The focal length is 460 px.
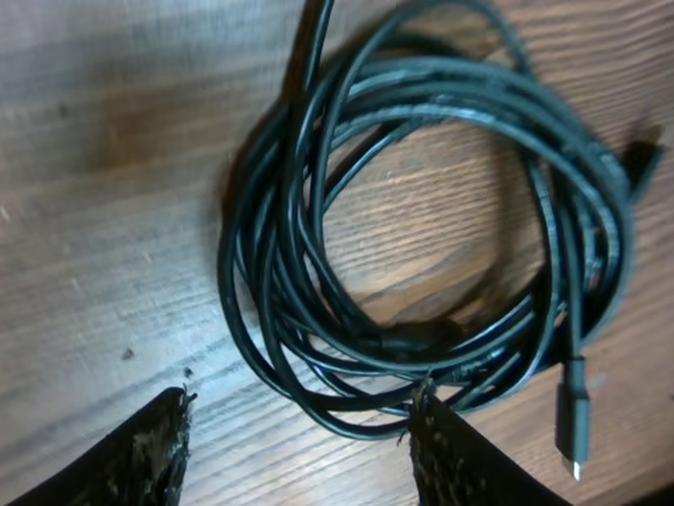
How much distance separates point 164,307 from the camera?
14.2cm

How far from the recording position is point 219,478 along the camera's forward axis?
0.574 ft

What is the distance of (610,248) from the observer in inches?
6.61

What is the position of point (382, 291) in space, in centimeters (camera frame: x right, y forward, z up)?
(1.6, 16.7, -1.4)

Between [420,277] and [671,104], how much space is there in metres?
0.116

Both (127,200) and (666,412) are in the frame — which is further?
(666,412)

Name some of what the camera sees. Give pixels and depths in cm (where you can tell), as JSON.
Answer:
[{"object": "coil", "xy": [250, 260], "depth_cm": 13.9}, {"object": "silver-tipped plug", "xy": [572, 430]}]

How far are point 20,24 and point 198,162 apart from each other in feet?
0.173

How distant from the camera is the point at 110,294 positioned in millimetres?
135

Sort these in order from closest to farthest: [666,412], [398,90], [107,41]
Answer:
[107,41], [398,90], [666,412]

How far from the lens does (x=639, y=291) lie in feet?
0.700

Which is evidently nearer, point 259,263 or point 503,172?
point 259,263

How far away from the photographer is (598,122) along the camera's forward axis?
0.171m

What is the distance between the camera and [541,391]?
0.714 ft

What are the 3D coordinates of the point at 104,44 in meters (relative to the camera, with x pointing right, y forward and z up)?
(-0.059, 0.111, 0.053)

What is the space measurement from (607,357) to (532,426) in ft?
0.158

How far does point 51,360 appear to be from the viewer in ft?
0.447

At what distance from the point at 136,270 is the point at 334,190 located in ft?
0.216
